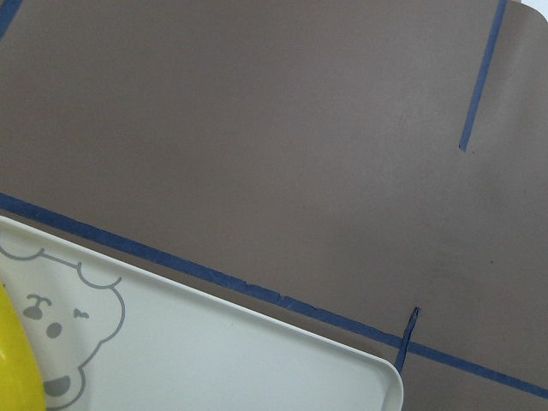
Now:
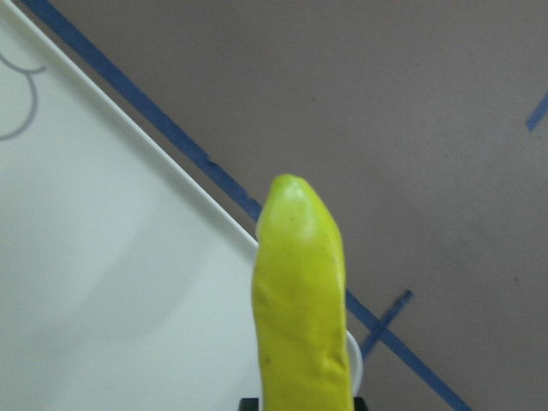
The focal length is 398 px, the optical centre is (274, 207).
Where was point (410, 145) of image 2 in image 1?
[380, 205]
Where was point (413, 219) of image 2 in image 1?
[402, 256]
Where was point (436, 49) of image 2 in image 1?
[373, 128]
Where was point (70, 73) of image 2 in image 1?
[138, 274]
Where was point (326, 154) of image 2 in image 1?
[324, 241]
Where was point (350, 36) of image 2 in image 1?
[310, 151]
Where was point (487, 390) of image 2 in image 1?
[499, 351]
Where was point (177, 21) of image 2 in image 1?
[191, 201]
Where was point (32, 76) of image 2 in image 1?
[115, 287]
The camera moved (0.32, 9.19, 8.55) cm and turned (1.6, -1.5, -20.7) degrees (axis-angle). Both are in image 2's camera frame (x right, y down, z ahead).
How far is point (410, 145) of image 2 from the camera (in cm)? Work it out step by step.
Same point in image 1: (380, 205)
Lens distortion: small
Corrected for the turn = (380, 205) rotated by (-1.6, 1.5, 20.7) degrees = (383, 256)
Parallax in y = 256 - 145 = 111 px
Pixels from centre = 256 - 207 = 49 px
Depth = (focal length * move down - pixels from centre * move ahead) / parallax = (398 * 9.19 - 49 * 8.55) / 111 = (3657.62 - 418.95) / 111 = 3238.67 / 111 = 29.2 cm
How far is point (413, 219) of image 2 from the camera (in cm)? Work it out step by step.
Same point in image 1: (402, 256)
Lens distortion: small
Corrected for the turn = (402, 256) rotated by (-1.6, 1.5, 20.7) degrees = (386, 312)
Parallax in y = 312 - 219 = 93 px
Pixels from centre = 312 - 207 = 105 px
Depth = (focal length * move down - pixels from centre * move ahead) / parallax = (398 * 9.19 - 105 * 8.55) / 93 = (3657.62 - 897.75) / 93 = 2759.87 / 93 = 29.7 cm
